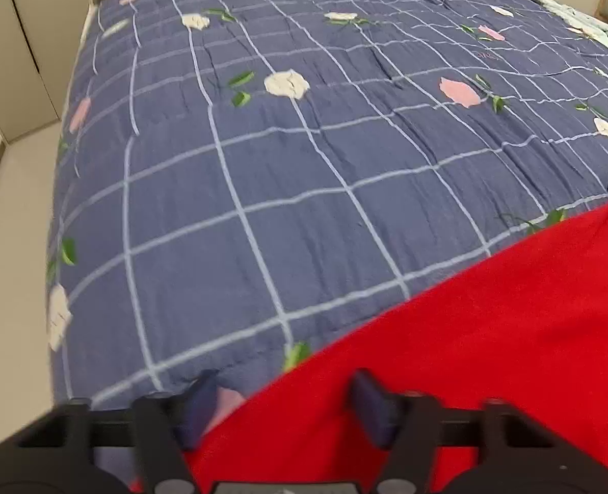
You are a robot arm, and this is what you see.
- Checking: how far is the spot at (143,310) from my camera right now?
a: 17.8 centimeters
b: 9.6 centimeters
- a: 17.8 centimeters
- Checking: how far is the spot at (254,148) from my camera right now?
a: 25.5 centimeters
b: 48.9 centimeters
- a: 25.5 centimeters
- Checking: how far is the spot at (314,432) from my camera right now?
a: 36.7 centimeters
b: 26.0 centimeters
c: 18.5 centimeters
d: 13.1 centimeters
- d: 13.1 centimeters
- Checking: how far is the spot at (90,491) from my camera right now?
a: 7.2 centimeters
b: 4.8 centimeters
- b: 4.8 centimeters
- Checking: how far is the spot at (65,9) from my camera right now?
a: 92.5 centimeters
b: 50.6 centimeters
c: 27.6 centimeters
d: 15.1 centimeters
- a: 92.5 centimeters
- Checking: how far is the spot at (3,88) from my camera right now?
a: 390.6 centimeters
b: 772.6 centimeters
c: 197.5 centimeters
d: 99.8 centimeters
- d: 99.8 centimeters
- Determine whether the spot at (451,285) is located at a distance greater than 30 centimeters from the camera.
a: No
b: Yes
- a: No
